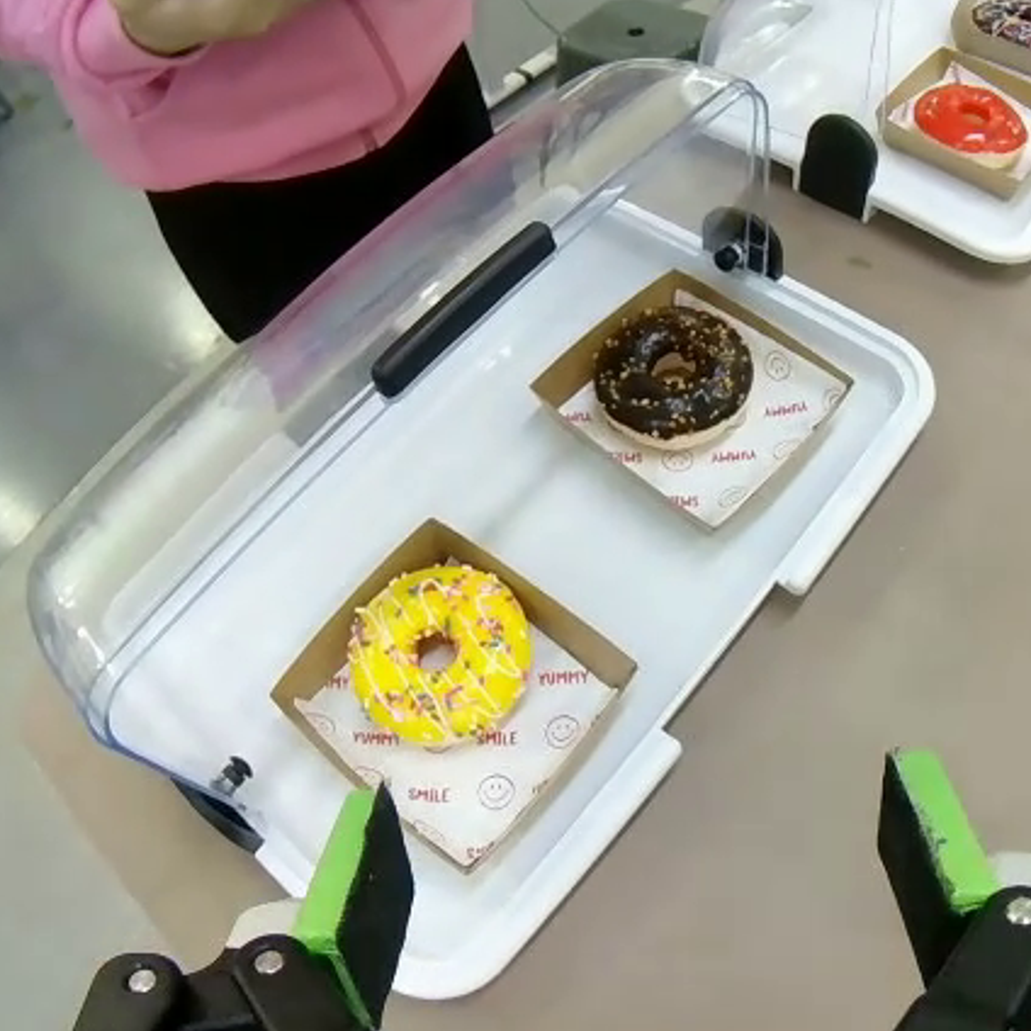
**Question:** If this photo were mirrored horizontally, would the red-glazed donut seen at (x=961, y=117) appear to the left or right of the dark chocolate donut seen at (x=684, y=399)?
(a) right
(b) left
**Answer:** (b) left

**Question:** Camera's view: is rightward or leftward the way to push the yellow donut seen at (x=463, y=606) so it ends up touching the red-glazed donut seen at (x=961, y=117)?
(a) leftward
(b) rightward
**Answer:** (b) rightward

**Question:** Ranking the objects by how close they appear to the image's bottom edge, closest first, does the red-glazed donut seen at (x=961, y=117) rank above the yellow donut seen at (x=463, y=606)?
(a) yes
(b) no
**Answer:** (b) no

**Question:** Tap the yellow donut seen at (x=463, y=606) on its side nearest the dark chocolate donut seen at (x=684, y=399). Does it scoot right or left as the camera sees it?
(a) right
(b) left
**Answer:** (b) left

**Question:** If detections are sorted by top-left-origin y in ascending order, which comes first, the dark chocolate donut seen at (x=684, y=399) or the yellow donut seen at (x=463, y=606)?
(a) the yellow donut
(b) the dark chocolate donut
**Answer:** (b) the dark chocolate donut

